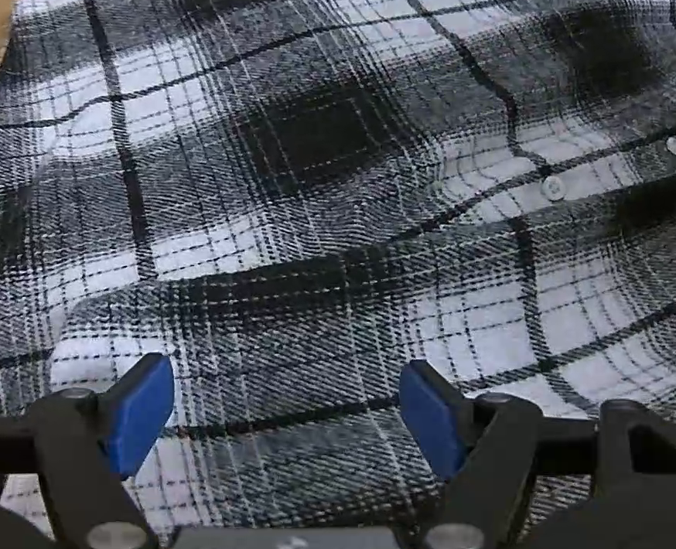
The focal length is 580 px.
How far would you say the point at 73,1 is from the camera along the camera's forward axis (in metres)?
0.306

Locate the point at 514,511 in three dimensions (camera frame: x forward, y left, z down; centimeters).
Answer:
(6.9, -2.3, 3.1)

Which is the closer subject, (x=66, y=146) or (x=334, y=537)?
(x=334, y=537)

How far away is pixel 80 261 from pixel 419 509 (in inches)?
6.30

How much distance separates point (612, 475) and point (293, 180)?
0.192 metres

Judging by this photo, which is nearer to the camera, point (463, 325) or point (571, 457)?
point (571, 457)

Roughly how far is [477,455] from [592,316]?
0.157 m

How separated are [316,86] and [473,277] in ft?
0.399

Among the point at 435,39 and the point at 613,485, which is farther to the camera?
the point at 435,39

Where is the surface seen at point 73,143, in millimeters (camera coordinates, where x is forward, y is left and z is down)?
(256, 127, -62)

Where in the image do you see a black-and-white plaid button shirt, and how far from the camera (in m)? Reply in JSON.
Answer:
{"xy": [335, 145], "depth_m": 0.253}

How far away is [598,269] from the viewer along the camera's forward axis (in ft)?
0.741

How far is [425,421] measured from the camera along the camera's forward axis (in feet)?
0.381

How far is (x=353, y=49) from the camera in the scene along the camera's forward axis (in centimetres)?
28.3

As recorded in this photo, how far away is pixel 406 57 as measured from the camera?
28.1cm

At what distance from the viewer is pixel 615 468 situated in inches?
2.99

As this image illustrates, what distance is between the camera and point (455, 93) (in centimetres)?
27.1

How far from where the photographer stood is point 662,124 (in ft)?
0.874
